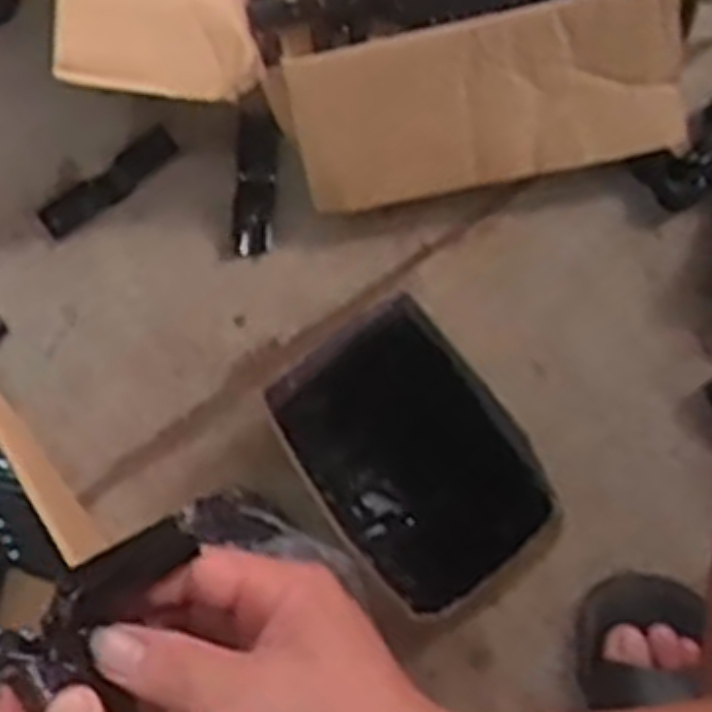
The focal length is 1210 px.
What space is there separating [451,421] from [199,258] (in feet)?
0.82

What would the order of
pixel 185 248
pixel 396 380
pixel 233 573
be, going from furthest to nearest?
pixel 185 248 > pixel 396 380 > pixel 233 573

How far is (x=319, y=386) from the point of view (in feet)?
2.91

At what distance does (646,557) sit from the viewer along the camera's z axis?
907 mm

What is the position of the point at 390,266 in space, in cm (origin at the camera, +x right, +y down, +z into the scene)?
(2.7, -7.2, 96.6)

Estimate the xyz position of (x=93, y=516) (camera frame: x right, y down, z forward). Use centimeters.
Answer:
(-19.2, 11.6, 89.2)

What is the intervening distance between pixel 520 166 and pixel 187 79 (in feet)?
0.90

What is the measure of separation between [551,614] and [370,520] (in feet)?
0.47

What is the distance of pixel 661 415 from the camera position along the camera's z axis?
3.109ft

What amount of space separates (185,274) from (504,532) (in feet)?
1.05

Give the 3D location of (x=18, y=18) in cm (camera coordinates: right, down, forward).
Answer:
(-30.2, -30.1, 104.5)

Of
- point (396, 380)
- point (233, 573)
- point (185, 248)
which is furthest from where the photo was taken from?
point (185, 248)

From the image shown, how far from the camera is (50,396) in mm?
934

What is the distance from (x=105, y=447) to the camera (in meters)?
0.93

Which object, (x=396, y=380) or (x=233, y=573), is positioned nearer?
(x=233, y=573)

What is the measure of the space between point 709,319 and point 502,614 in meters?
0.28

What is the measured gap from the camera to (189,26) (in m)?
0.88

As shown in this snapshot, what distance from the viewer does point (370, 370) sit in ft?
2.87

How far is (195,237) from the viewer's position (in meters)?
0.98

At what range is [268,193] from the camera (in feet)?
3.20

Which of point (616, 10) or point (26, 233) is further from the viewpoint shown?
point (26, 233)

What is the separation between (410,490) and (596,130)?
0.32m
